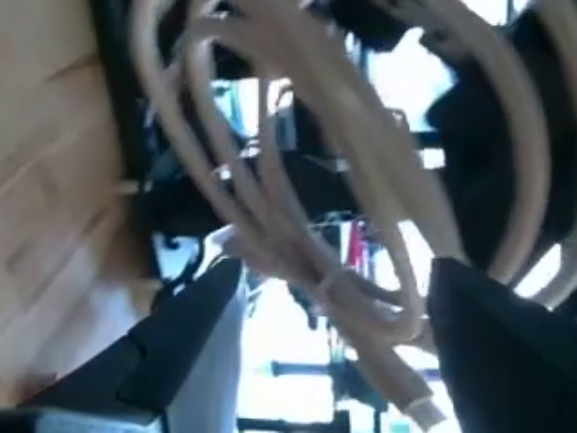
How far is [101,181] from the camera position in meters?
0.499

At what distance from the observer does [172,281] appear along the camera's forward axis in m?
0.603

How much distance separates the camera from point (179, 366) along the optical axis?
0.220ft

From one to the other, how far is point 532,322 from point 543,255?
117 mm

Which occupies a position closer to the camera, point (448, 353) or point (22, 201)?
point (448, 353)

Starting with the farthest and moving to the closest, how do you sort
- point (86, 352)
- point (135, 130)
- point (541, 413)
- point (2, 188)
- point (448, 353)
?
point (135, 130) > point (86, 352) > point (2, 188) > point (448, 353) > point (541, 413)

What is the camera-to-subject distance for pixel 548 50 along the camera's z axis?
0.606 feet

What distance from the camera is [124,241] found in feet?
1.791

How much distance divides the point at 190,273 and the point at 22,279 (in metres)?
0.252

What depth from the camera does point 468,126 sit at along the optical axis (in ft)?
0.673

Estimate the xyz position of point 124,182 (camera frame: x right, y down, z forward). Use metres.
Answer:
(-0.150, -0.031, 0.539)

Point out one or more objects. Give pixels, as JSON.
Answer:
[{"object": "coil", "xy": [352, 140]}]

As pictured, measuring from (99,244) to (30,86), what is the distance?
5.89 inches

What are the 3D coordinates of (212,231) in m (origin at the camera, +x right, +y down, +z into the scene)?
(-0.076, 0.015, 0.590)

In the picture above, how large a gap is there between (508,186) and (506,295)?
0.102 m

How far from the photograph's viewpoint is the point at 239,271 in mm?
99

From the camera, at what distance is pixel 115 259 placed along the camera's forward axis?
1.728 ft

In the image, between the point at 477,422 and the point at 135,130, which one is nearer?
the point at 477,422
